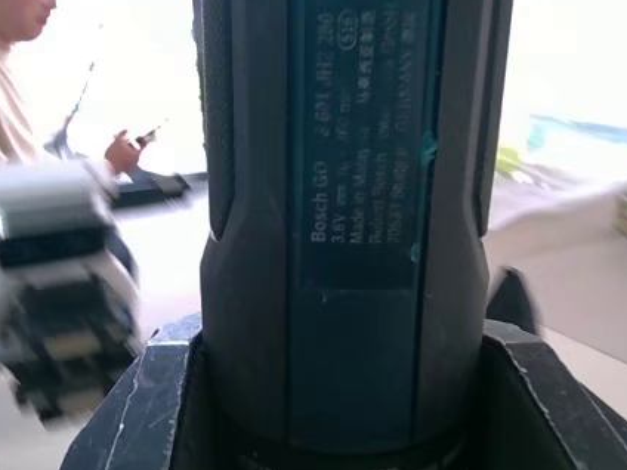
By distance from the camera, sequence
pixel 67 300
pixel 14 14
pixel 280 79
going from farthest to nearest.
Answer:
pixel 14 14 > pixel 67 300 > pixel 280 79

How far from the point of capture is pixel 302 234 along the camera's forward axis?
62mm

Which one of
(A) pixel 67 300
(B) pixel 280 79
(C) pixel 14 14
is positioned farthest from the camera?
(C) pixel 14 14

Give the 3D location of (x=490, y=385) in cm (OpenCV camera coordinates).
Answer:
(2.3, 2.0, 7.5)

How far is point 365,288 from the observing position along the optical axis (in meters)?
0.06

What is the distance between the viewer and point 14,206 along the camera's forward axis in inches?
7.67

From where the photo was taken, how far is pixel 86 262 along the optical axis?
216mm

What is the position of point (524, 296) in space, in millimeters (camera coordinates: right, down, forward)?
(72, 21, 201)

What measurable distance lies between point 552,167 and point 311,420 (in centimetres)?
63.1

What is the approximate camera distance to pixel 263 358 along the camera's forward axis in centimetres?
6.7

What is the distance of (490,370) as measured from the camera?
7.6cm

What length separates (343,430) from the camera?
0.220 ft

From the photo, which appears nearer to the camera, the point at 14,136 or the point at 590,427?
the point at 590,427

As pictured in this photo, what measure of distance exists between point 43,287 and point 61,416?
0.200ft

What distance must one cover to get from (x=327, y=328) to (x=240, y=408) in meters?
0.02

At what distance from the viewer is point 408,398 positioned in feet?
0.22

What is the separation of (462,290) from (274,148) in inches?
1.03

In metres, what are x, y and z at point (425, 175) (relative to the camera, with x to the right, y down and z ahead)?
(0.012, -0.006, 0.062)

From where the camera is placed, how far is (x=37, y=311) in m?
0.21

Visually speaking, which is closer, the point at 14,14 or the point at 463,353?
the point at 463,353

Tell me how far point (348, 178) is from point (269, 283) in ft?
0.05

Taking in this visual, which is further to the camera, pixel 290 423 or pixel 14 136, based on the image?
pixel 14 136

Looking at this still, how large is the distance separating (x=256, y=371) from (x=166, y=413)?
1.2 cm
